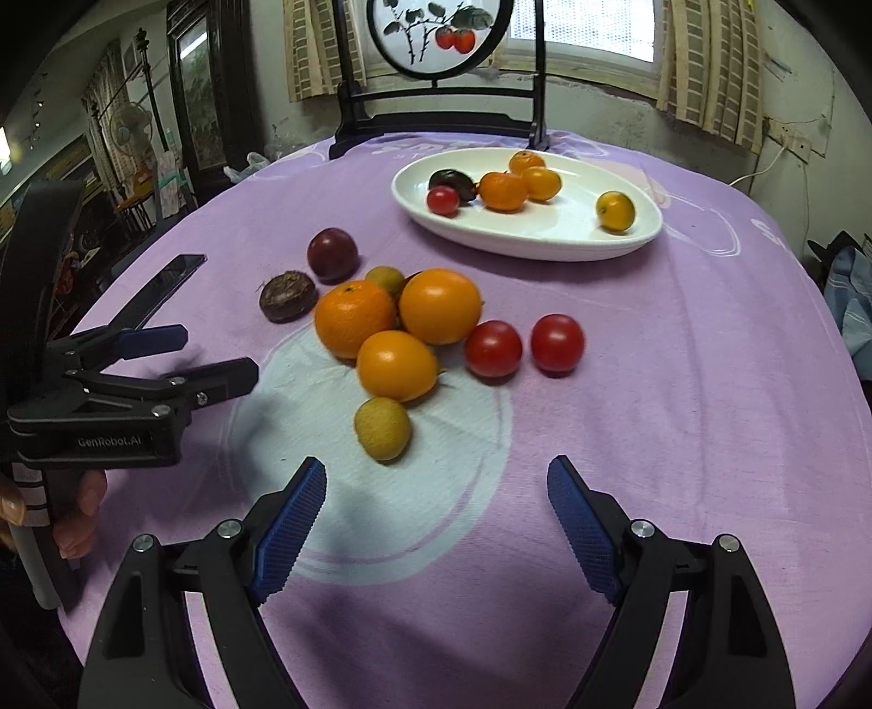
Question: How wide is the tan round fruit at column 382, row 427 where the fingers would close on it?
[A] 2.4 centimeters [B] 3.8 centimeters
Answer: A

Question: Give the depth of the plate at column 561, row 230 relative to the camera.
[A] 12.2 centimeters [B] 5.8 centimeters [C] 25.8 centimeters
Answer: C

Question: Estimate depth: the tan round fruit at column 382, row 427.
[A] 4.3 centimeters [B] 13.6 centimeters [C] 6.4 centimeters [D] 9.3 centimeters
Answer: B

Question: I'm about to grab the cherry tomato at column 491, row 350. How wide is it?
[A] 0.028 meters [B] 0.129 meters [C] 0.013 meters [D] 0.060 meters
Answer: A

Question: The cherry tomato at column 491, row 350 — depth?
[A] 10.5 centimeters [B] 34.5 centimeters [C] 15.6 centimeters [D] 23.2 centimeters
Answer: C

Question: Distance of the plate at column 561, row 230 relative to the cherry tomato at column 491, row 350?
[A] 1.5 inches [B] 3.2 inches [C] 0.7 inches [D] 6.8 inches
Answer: D

